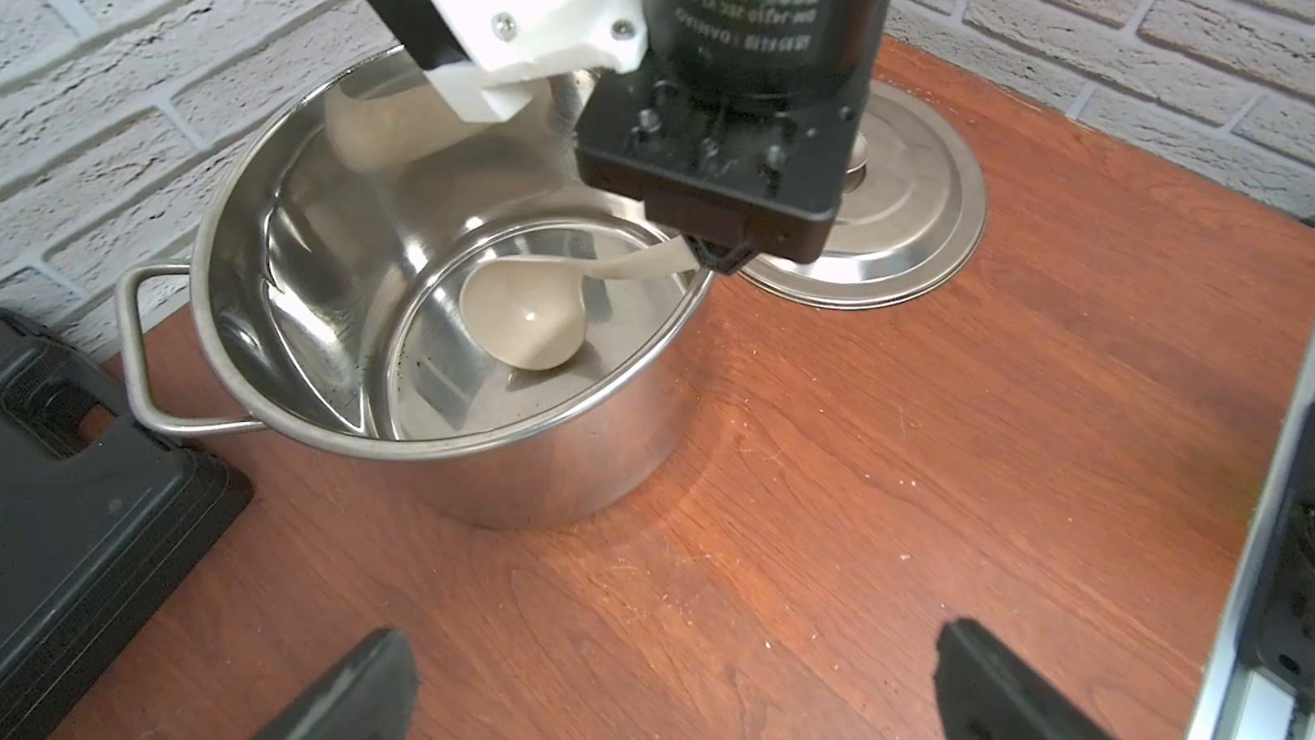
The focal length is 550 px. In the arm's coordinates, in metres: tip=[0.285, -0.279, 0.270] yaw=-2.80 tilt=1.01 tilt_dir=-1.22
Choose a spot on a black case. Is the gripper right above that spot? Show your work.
Black case: pixel (65, 516)
Where the gripper would land: (685, 668)
Error right in the image ~ -0.346 m
Error up in the image ~ 0.068 m
Image right, in the arm's axes = (cos(yaw), sin(yaw)) = (cos(-2.80), sin(-2.80)) = (-0.942, -0.335)
Image up, in the arm's axes = (-sin(yaw), cos(yaw)) = (0.335, -0.942)
Move = error right * image right + error up * image up = -0.346 * (-0.942, -0.335) + 0.068 * (0.335, -0.942) = (0.349, 0.052) m
Target = tip + move = (0.285, -0.279) + (0.349, 0.052) = (0.634, -0.227) m
Distance to move = sqrt(0.349**2 + 0.052**2) = 0.353 m
Lined up (within 0.02 m)? 0.353 >= 0.02, so no
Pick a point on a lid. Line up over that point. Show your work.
Lid: pixel (911, 214)
Where the gripper would land: (685, 668)
Error right in the image ~ 0.189 m
Error up in the image ~ 0.303 m
Image right, in the arm's axes = (cos(yaw), sin(yaw)) = (cos(-2.80), sin(-2.80)) = (-0.942, -0.335)
Image up, in the arm's axes = (-sin(yaw), cos(yaw)) = (0.335, -0.942)
Move = error right * image right + error up * image up = 0.189 * (-0.942, -0.335) + 0.303 * (0.335, -0.942) = (-0.077, -0.349) m
Target = tip + move = (0.285, -0.279) + (-0.077, -0.349) = (0.208, -0.628) m
Distance to move = sqrt((-0.077)**2 + (-0.349)**2) = 0.357 m
Lined up before moving (within 0.02 m)? 0.357 >= 0.02, so no
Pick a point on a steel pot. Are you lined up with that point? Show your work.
Steel pot: pixel (327, 271)
Where the gripper would land: (685, 668)
Error right in the image ~ -0.223 m
Error up in the image ~ 0.200 m
Image right, in the arm's axes = (cos(yaw), sin(yaw)) = (cos(-2.80), sin(-2.80)) = (-0.942, -0.335)
Image up, in the arm's axes = (-sin(yaw), cos(yaw)) = (0.335, -0.942)
Move = error right * image right + error up * image up = -0.223 * (-0.942, -0.335) + 0.200 * (0.335, -0.942) = (0.277, -0.114) m
Target = tip + move = (0.285, -0.279) + (0.277, -0.114) = (0.562, -0.393) m
Distance to move = sqrt(0.277**2 + (-0.114)**2) = 0.300 m
Lined up (within 0.02 m)? 0.300 >= 0.02, so no
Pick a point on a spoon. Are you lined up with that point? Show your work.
Spoon: pixel (524, 312)
Where the gripper would land: (685, 668)
Error right in the image ~ -0.109 m
Error up in the image ~ 0.196 m
Image right, in the arm's axes = (cos(yaw), sin(yaw)) = (cos(-2.80), sin(-2.80)) = (-0.942, -0.335)
Image up, in the arm's axes = (-sin(yaw), cos(yaw)) = (0.335, -0.942)
Move = error right * image right + error up * image up = -0.109 * (-0.942, -0.335) + 0.196 * (0.335, -0.942) = (0.168, -0.148) m
Target = tip + move = (0.285, -0.279) + (0.168, -0.148) = (0.453, -0.427) m
Distance to move = sqrt(0.168**2 + (-0.148)**2) = 0.224 m
Lined up (within 0.02 m)? 0.224 >= 0.02, so no
